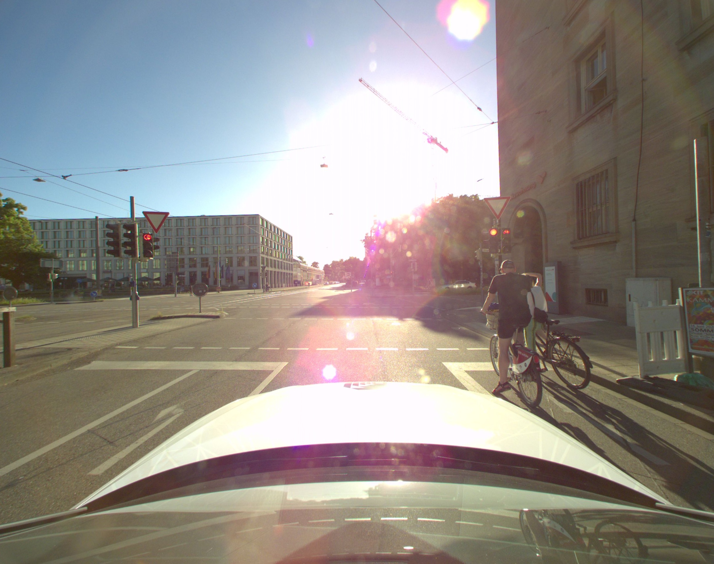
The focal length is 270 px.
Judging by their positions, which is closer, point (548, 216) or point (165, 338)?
point (165, 338)

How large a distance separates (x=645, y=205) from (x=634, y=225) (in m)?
0.54

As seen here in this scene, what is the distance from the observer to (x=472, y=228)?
42.9 meters

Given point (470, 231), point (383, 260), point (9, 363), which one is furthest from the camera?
point (383, 260)

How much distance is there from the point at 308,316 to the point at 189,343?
18.1 feet

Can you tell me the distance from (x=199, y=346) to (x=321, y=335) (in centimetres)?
314

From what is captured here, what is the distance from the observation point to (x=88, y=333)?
8254 mm

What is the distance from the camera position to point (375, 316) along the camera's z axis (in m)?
12.0

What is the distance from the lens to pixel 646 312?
3679 millimetres

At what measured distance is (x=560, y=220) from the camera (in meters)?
10.1

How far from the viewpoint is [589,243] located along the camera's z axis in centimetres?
870

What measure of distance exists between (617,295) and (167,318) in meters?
16.4

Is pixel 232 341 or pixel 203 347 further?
pixel 232 341

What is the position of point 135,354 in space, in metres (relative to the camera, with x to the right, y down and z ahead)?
(-5.05, 1.63, 5.94)

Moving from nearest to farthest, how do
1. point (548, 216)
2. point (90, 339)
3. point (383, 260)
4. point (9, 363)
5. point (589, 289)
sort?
point (9, 363)
point (90, 339)
point (589, 289)
point (548, 216)
point (383, 260)

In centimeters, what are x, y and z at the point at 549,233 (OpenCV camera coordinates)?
(753, -184, 1073)

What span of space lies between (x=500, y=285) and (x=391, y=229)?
4274 centimetres

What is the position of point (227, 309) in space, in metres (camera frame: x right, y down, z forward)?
(-7.66, 1.66, 15.19)

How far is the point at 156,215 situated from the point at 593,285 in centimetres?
1484

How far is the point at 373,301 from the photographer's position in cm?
1986

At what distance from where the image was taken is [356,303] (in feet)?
60.8

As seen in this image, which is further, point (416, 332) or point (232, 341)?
point (416, 332)

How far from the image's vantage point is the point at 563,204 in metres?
9.97
